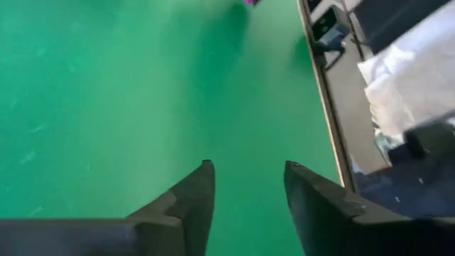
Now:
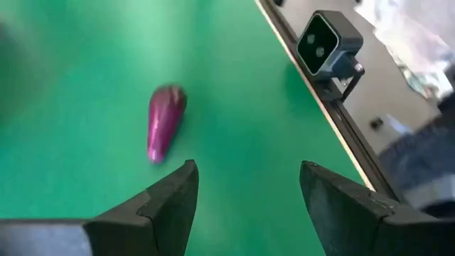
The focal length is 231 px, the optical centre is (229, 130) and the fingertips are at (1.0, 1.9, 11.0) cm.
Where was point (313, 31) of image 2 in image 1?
[325, 17]
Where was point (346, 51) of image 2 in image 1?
[340, 33]
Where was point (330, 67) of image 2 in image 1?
[326, 40]
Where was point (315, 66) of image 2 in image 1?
[318, 36]
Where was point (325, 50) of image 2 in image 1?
[328, 28]
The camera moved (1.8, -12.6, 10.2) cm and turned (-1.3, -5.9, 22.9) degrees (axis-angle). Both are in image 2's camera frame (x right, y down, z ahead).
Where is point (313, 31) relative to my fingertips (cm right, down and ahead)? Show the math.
Match in image 1: (325, 17)
Lens distortion: small
With the camera's turn undone = (325, 17) rotated by (1.3, 5.9, -22.9) degrees = (298, -29)
Disparity in y = -29 − 31 = -60 px
Pixels from centre = -29 − 130 = -159 px
Depth = (focal length × move down − pixels from centre × move ahead) / disparity = (231 × (-12.6) − (-159) × 10.2) / (-60) = (-2910.6 − (-1621.8)) / (-60) = -1288.8 / (-60) = 21.5 cm
Right of the camera = (x − centre x) × depth / focal length = (313 − 229) × 21.5 / 231 = 7.8 cm
Down from the camera = (y − centre y) × depth / focal length = (31 − 130) × 21.5 / 231 = -9.2 cm
Offset = (right, down, depth) − fingertips = (7.8, -9.2, 21.5) − (1.0, 1.9, 11.0) = (6.8, -11.1, 10.5) cm
Between the fingers? no
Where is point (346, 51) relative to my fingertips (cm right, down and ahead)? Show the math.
Match in image 1: (340, 33)
Lens distortion: small
With the camera's turn undone = (340, 33) rotated by (1.3, 5.9, -22.9) degrees = (320, -21)
Disparity in y = -21 − 51 = -72 px
Pixels from centre = -21 − 130 = -151 px
Depth = (focal length × move down − pixels from centre × move ahead) / disparity = (231 × (-12.6) − (-151) × 10.2) / (-72) = (-2910.6 − (-1540.2)) / (-72) = -1370.4 / (-72) = 19.0 cm
Right of the camera = (x − centre x) × depth / focal length = (346 − 229) × 19.0 / 231 = 9.6 cm
Down from the camera = (y − centre y) × depth / focal length = (51 − 130) × 19.0 / 231 = -6.5 cm
Offset = (right, down, depth) − fingertips = (9.6, -6.5, 19.0) − (1.0, 1.9, 11.0) = (8.6, -8.4, 8.0) cm
Between the fingers? no
